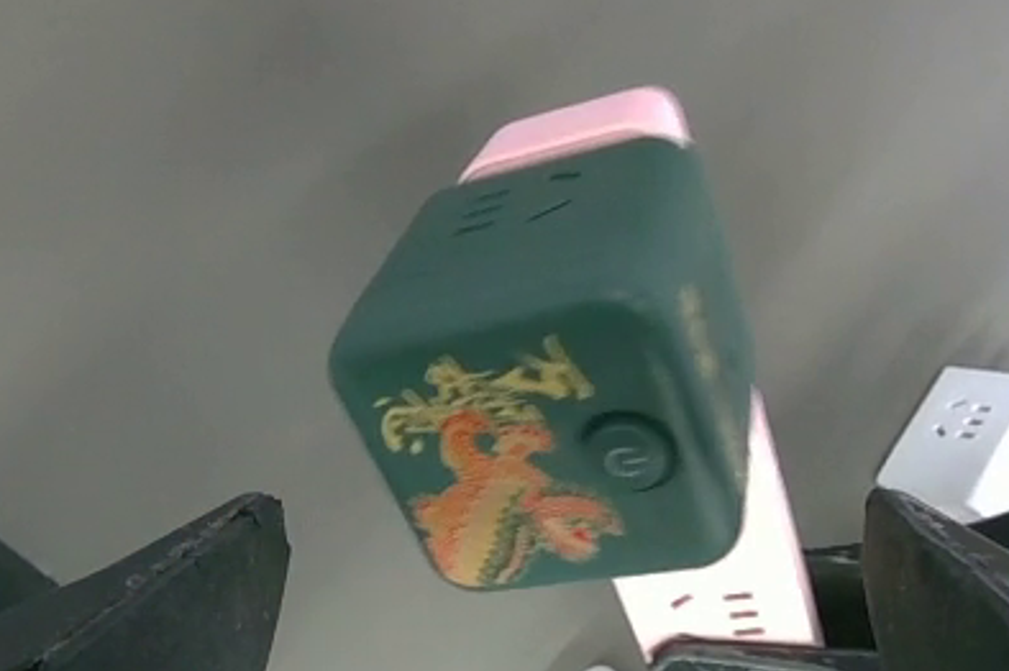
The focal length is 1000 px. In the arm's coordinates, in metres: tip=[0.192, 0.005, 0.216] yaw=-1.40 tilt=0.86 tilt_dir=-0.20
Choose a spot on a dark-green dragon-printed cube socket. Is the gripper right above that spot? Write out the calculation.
Dark-green dragon-printed cube socket: pixel (541, 372)
Going straight down, the gripper lands at: (553, 506)
Gap right in the image ≈ -0.005 m
Gap up in the image ≈ 0.021 m
Image right, in the arm's axes = (cos(yaw), sin(yaw)) = (cos(-1.40), sin(-1.40)) = (0.170, -0.985)
Image up, in the arm's axes = (-sin(yaw), cos(yaw)) = (0.985, 0.170)
Move = gap right × image right + gap up × image up = -0.005 × (0.170, -0.985) + 0.021 × (0.985, 0.170) = (0.020, 0.008) m
Target = tip + move = (0.192, 0.005) + (0.020, 0.008) = (0.212, 0.013) m
Distance to move = √(0.020² + 0.008²) = 0.022 m
Lined up (within 0.02 m)? 0.022 ≥ 0.02, so no
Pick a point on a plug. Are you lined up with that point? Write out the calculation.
Plug: pixel (997, 441)
Going straight down, the gripper lands at: (553, 506)
Gap right in the image ≈ 0.236 m
Gap up in the image ≈ -0.021 m (as if seen from straight overhead; perspective puts the point's pixel above the landing spot)
Image right, in the arm's axes = (cos(yaw), sin(yaw)) = (cos(-1.40), sin(-1.40)) = (0.170, -0.985)
Image up, in the arm's axes = (-sin(yaw), cos(yaw)) = (0.985, 0.170)
Move = gap right × image right + gap up × image up = 0.236 × (0.170, -0.985) + (-0.021) × (0.985, 0.170) = (0.019, -0.236) m
Target = tip + move = (0.192, 0.005) + (0.019, -0.236) = (0.211, -0.231) m
Distance to move = √(0.019² + (-0.236)²) = 0.237 m
Lined up (within 0.02 m)? 0.237 ≥ 0.02, so no
